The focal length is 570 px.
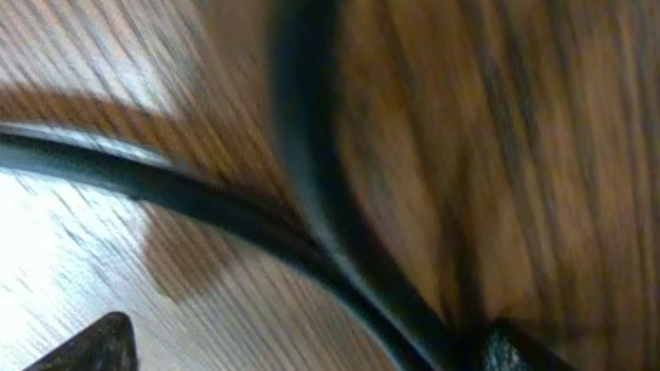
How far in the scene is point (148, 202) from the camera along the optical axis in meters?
0.089

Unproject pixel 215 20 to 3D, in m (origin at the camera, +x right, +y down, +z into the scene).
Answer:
(-0.014, -0.020, 0.067)

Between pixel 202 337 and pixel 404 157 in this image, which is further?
pixel 202 337

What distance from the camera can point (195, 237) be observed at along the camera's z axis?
0.093 metres

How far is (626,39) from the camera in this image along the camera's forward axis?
6.4cm

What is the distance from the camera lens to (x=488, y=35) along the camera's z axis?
2.56 inches

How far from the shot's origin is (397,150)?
0.252ft

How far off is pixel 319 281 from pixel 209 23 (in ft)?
0.148

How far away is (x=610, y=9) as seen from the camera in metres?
0.062

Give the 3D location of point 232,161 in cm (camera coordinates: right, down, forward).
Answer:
(-1.4, -0.4, 8.1)

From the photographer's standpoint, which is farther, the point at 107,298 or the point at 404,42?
the point at 107,298

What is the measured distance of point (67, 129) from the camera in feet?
0.264

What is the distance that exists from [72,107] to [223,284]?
0.130 feet

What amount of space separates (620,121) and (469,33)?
23 mm

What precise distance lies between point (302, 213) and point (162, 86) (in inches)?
1.09

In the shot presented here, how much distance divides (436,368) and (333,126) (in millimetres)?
52

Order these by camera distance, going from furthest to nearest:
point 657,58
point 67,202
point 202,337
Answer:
point 202,337, point 67,202, point 657,58

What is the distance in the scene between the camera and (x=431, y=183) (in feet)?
0.263

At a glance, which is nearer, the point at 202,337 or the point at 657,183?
the point at 657,183

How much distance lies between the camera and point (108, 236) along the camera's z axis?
0.094 m

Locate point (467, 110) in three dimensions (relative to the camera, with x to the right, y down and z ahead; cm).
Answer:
(1.7, -1.0, 7.2)

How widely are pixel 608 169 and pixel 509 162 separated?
13 millimetres

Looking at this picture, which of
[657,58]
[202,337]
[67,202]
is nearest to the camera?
[657,58]
